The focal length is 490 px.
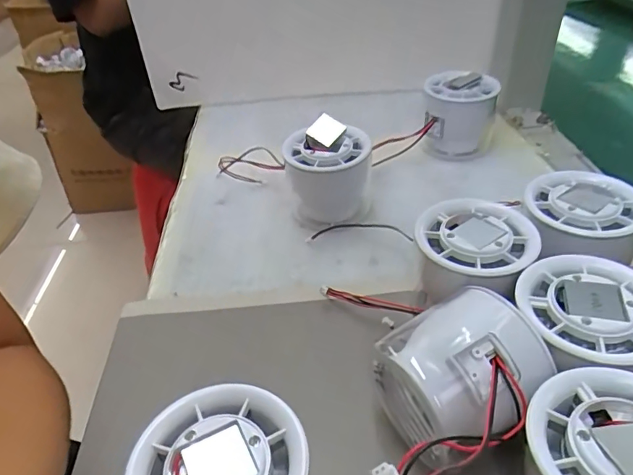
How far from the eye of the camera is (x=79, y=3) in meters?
0.758

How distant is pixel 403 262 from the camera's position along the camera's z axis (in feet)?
0.966

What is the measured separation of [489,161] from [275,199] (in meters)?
0.171

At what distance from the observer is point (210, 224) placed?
35.5cm

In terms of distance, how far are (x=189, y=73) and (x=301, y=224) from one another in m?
0.235

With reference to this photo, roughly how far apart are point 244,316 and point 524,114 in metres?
0.322

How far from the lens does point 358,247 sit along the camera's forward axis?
1.019 ft

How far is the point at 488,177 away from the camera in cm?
38.1

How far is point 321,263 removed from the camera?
309 mm

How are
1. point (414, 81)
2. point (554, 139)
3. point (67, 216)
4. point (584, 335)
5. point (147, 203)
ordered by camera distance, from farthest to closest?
point (67, 216), point (147, 203), point (414, 81), point (554, 139), point (584, 335)

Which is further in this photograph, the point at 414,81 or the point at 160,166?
the point at 160,166

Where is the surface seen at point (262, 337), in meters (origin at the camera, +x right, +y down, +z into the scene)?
(-0.030, 0.056, 0.271)

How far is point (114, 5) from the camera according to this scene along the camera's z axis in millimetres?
764

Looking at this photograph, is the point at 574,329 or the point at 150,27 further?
the point at 150,27

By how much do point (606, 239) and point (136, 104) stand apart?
0.833 meters

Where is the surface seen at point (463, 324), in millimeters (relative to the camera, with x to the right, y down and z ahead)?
(59, 35, 195)

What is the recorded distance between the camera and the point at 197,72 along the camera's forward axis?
1.564ft

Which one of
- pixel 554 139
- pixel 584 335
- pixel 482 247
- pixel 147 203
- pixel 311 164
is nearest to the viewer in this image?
pixel 584 335

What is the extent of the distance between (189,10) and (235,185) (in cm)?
15.2

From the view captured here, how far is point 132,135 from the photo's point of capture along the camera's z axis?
944 mm

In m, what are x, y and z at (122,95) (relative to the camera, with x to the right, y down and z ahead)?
(-0.354, -0.259, 0.887)

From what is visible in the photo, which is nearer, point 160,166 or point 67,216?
point 160,166

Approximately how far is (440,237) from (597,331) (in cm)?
7.6
